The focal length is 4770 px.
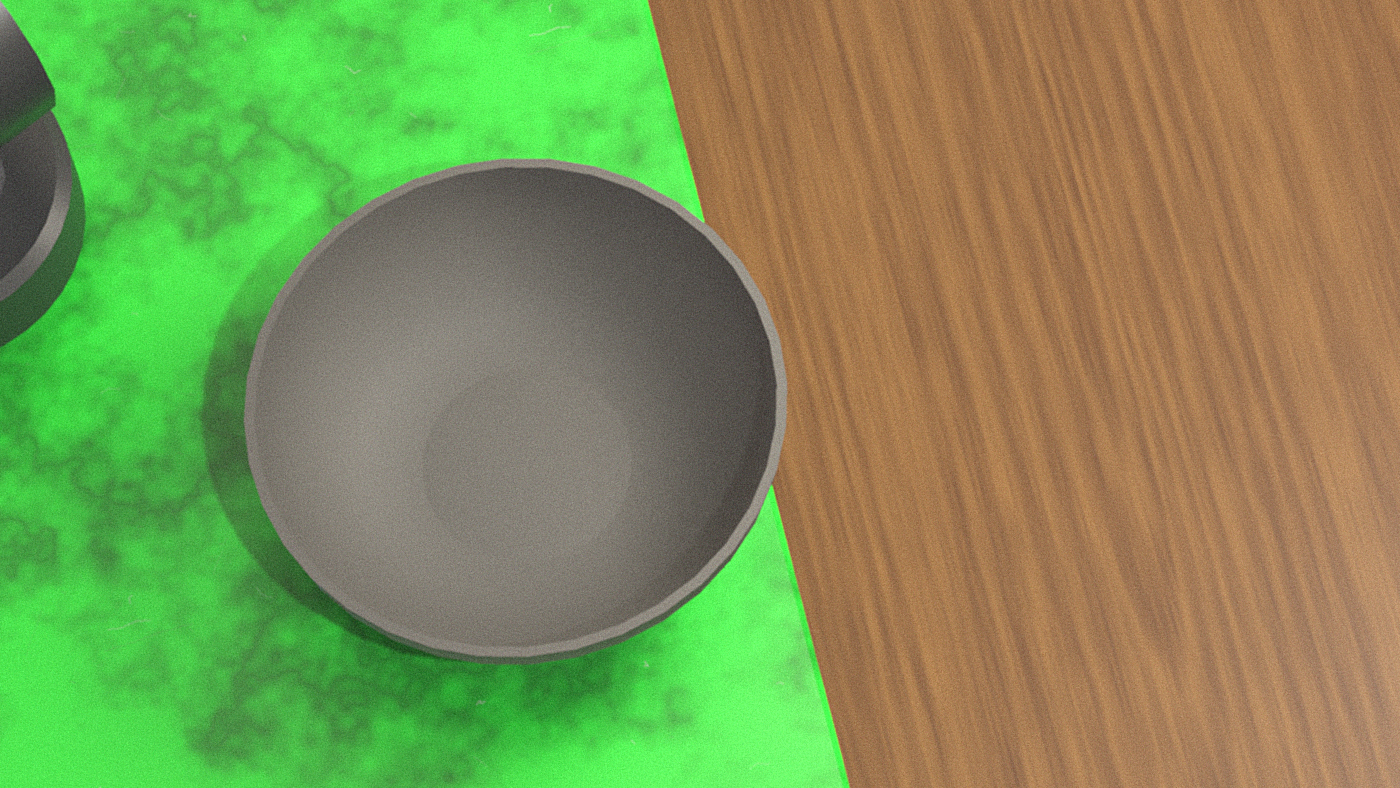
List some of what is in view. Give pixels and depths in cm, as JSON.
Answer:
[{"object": "bowl", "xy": [516, 410], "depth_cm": 145.6}]

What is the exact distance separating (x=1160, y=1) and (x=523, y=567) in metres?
1.12

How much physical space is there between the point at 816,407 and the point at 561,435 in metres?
0.96

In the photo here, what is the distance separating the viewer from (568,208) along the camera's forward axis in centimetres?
144.9

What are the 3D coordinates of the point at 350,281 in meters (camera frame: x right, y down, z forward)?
(-0.106, -0.034, 1.444)

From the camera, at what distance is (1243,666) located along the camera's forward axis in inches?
92.16

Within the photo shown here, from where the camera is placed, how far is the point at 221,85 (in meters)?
1.51

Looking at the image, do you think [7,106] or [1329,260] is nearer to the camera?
[7,106]

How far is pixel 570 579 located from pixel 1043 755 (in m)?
0.93

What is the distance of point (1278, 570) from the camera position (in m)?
2.36

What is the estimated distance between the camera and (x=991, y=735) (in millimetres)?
2332

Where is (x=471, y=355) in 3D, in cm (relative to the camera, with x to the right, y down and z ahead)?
(-7.0, -1.2, 146.3)

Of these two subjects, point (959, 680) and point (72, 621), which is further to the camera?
point (959, 680)

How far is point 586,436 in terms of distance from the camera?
4.762 feet

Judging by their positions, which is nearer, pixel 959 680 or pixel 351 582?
pixel 351 582

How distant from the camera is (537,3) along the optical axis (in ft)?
4.97

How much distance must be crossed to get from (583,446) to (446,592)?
6.3 centimetres

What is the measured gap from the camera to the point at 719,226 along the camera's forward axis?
8.031 ft
